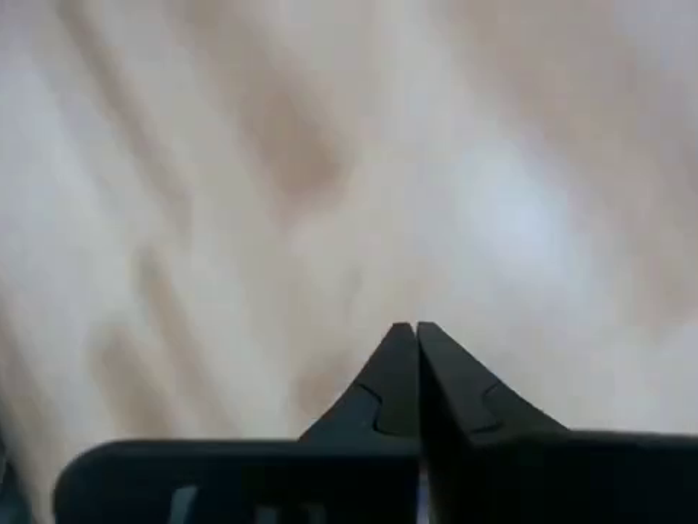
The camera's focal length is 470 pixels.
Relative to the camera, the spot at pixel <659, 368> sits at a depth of 21.0 centimetres.
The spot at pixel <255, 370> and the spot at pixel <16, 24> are 24.5 centimetres apart.
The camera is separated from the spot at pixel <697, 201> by 21.8 centimetres.
